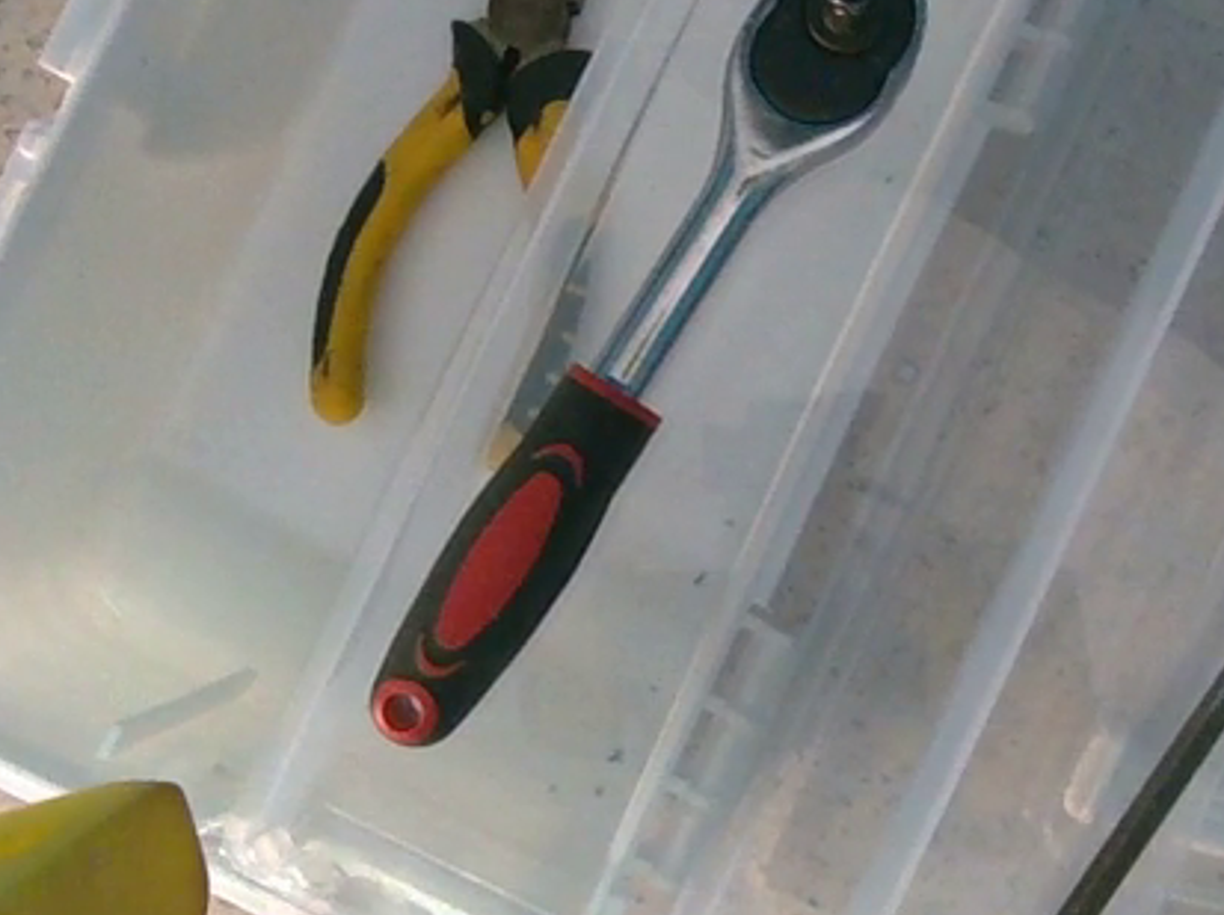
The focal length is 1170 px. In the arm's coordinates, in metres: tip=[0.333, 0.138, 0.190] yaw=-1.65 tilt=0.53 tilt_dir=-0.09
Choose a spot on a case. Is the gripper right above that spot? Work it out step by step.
Case: pixel (134, 519)
Going straight down, the gripper lands at: (767, 615)
Gap right in the image ≈ -0.149 m
Gap up in the image ≈ 0.023 m
Image right, in the arm's axes = (cos(yaw), sin(yaw)) = (cos(-1.65), sin(-1.65)) = (-0.079, -0.997)
Image up, in the arm's axes = (-sin(yaw), cos(yaw)) = (0.997, -0.079)
Move = gap right × image right + gap up × image up = -0.149 × (-0.079, -0.997) + 0.023 × (0.997, -0.079) = (0.035, 0.147) m
Target = tip + move = (0.333, 0.138) + (0.035, 0.147) = (0.368, 0.285) m
Length of the move = √(0.035² + 0.147²) = 0.151 m
Lined up (within 0.02 m)? 0.151 ≥ 0.02, so no
